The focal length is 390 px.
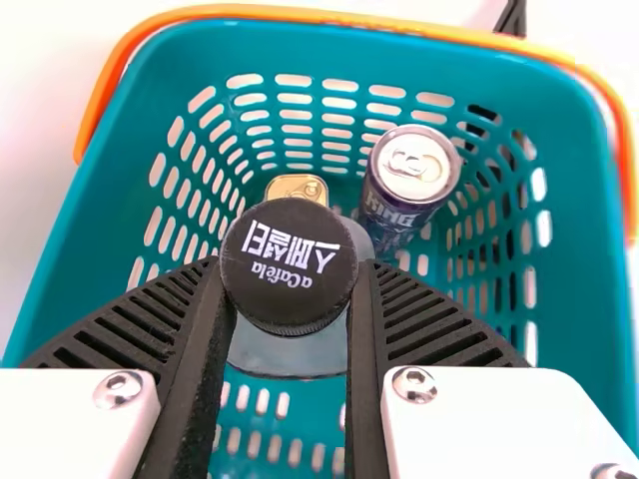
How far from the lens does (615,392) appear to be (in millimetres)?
156

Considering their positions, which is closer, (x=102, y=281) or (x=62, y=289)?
(x=62, y=289)

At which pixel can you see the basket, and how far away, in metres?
(80,230), 0.180 metres

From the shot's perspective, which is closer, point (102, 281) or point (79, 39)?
point (102, 281)

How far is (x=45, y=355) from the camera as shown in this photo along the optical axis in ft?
0.253

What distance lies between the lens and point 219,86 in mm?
271

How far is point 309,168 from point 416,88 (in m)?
0.138

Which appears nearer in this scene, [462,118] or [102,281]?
[102,281]

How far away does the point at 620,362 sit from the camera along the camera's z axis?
6.17 inches

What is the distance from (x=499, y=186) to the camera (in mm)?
280

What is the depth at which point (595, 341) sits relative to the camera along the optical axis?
170 millimetres

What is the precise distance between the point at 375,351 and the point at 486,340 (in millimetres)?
25

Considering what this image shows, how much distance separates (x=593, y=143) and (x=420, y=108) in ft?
0.390

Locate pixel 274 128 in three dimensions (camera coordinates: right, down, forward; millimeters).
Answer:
(-38, -88, 326)

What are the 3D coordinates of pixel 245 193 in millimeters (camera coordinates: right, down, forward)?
(-71, -39, 373)

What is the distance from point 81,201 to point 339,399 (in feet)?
0.874

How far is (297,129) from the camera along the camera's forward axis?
1.075ft

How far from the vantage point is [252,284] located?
10.7cm
